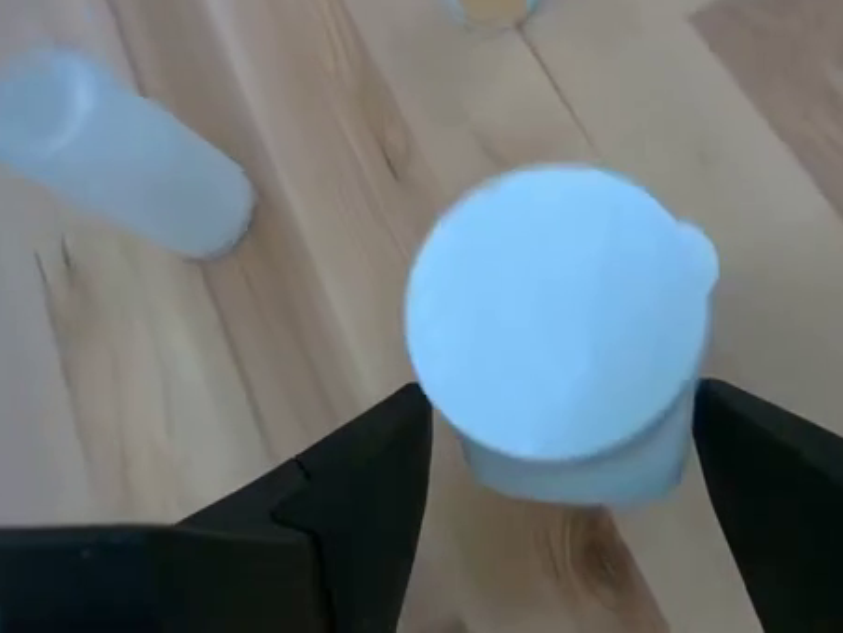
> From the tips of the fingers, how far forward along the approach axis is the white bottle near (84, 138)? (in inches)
roughly 1.6 in
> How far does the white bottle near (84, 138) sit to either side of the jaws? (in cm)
left: 10.4 cm
